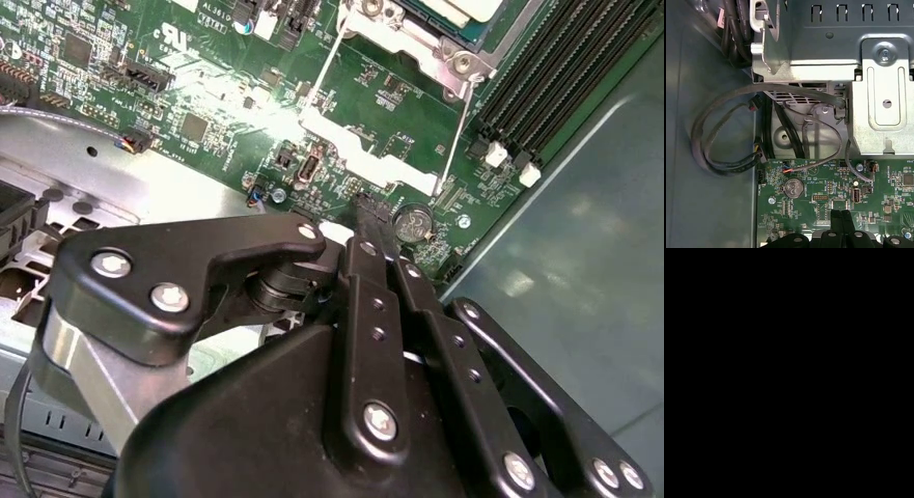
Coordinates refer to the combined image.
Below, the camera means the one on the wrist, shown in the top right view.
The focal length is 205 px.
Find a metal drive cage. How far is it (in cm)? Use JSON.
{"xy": [882, 98], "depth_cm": 14.3}
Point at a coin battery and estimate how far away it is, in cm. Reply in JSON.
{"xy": [792, 187], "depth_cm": 21.4}
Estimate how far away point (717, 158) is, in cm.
14.4
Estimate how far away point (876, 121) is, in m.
0.142
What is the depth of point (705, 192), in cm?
13.2
